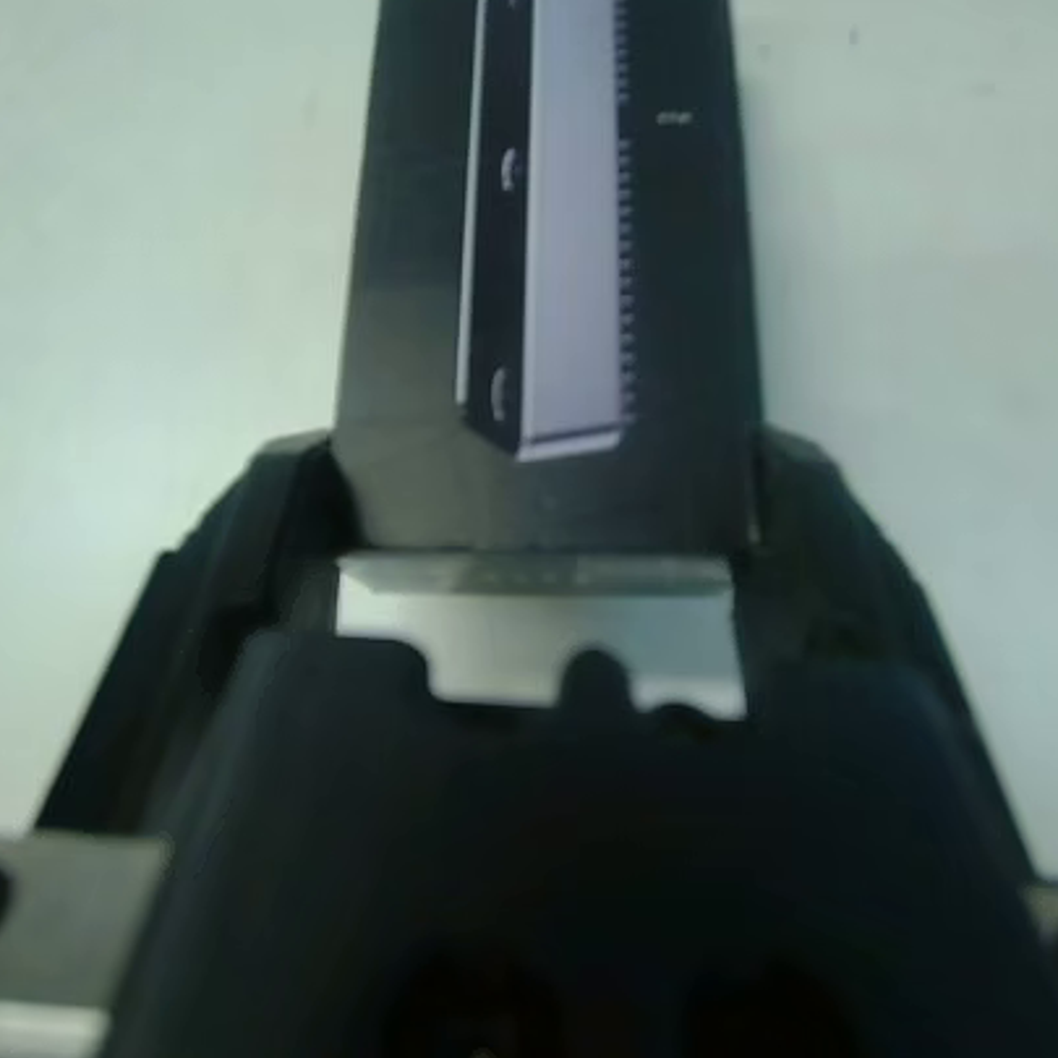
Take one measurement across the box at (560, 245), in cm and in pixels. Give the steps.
True size ≈ 5.7 cm
Endpoints: (356, 245), (745, 245)
Size in pixels = 745 − 356 = 389 px
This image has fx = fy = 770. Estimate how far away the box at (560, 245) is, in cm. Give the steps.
Distance from the camera = focal length × true size ÷ size in pixels = 770 × 5.7 ÷ 389 = 11.3 cm
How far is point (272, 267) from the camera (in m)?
0.163
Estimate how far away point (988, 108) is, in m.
0.166
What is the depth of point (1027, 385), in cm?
14.9
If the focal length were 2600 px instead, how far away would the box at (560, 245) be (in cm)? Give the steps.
Distance from the camera = focal length × true size ÷ size in pixels = 2600 × 5.7 ÷ 389 = 38.1 cm
